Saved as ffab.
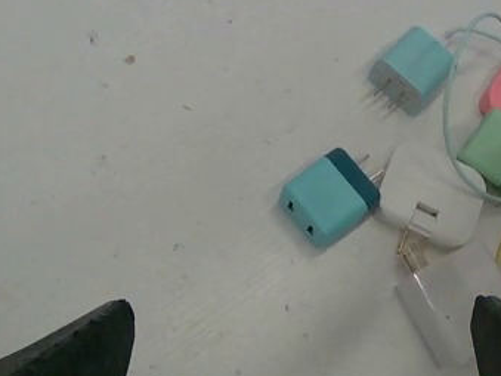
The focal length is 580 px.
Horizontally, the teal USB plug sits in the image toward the right.
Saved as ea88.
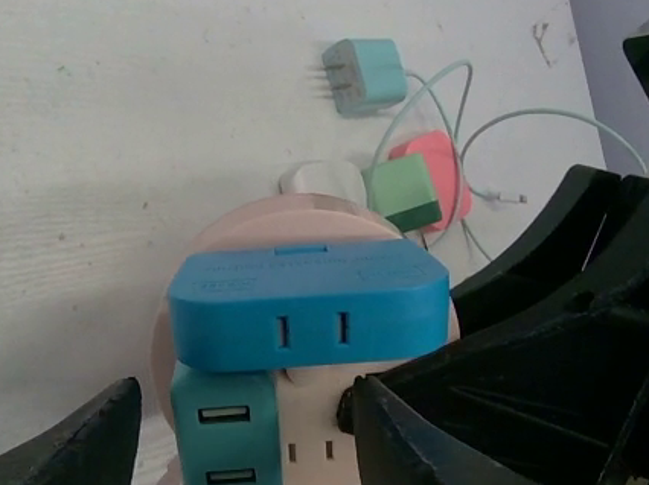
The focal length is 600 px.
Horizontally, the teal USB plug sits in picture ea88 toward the left.
